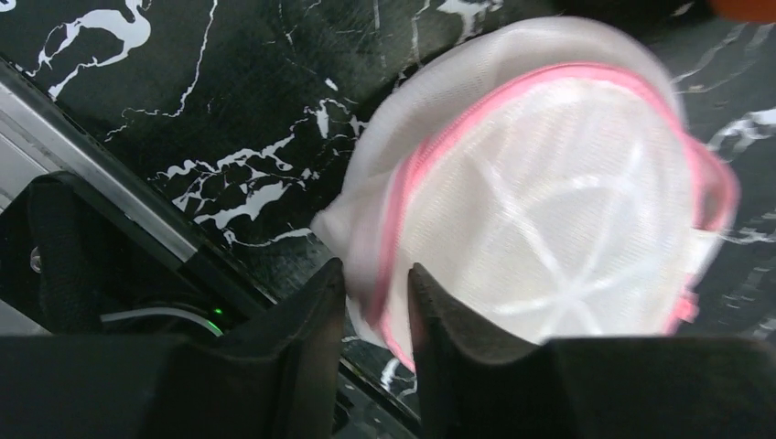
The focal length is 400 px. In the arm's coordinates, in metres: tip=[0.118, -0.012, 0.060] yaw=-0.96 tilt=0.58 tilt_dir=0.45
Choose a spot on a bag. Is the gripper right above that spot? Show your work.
Bag: pixel (534, 183)
Where the gripper would land: (374, 270)
Offset right in the image ≈ 0.068 m
Offset up in the image ≈ 0.028 m
Image right, in the arm's axes = (cos(yaw), sin(yaw)) = (cos(-0.96), sin(-0.96)) = (0.574, -0.819)
Image up, in the arm's axes = (-sin(yaw), cos(yaw)) = (0.819, 0.574)
Move = offset right × image right + offset up × image up = 0.068 × (0.574, -0.819) + 0.028 × (0.819, 0.574) = (0.062, -0.040) m
Target = tip + move = (0.118, -0.012) + (0.062, -0.040) = (0.180, -0.052) m
Distance to move = √(0.062² + (-0.040)²) = 0.074 m
Lined up (within 0.02 m)? 0.074 ≥ 0.02, so no
